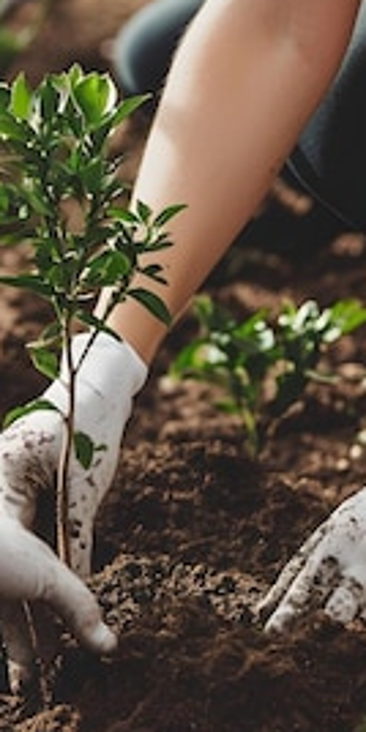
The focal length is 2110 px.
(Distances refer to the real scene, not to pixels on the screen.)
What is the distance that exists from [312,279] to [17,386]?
2.03 ft

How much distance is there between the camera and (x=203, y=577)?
226 cm

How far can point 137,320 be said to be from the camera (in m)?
2.27

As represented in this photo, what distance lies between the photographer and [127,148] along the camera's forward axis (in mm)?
3790

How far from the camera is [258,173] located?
90.2 inches

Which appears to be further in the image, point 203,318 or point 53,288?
point 203,318

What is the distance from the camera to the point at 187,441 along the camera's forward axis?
2.64 metres

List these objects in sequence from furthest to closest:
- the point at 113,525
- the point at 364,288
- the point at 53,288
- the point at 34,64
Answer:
1. the point at 34,64
2. the point at 364,288
3. the point at 113,525
4. the point at 53,288

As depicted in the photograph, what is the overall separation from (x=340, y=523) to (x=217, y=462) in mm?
499

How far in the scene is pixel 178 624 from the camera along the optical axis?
2.05 m

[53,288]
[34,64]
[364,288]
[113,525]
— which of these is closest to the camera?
[53,288]

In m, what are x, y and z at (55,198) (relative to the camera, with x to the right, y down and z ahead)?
(-0.12, -0.16, 1.96)

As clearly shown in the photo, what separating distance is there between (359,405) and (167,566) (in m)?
0.63

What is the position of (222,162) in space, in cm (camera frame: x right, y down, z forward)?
(4, -22, 227)

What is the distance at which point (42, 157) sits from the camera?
76.8 inches

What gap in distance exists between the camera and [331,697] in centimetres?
196

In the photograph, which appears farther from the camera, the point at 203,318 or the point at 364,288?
the point at 364,288

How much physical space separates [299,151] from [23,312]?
566mm

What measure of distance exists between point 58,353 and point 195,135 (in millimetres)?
288

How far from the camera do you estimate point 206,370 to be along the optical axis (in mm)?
2526

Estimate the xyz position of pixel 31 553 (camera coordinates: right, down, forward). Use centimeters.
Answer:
(-14, 17, 194)

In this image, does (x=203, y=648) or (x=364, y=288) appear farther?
(x=364, y=288)

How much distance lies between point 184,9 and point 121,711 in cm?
145
